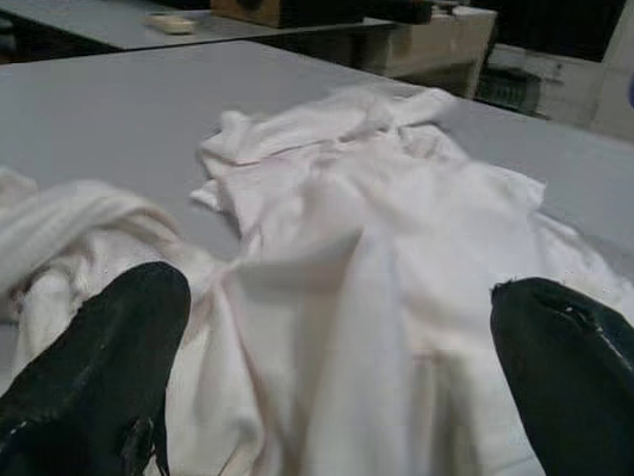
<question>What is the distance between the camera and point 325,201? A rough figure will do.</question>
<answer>Around 168mm.</answer>
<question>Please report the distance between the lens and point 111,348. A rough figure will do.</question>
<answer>Around 67mm.</answer>
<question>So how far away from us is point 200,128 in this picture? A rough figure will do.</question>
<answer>Around 433mm.</answer>
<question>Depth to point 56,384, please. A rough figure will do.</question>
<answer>Around 59mm.</answer>
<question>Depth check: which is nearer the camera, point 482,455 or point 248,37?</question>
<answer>Point 482,455.</answer>
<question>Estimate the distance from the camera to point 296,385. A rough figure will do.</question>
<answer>Around 116mm.</answer>
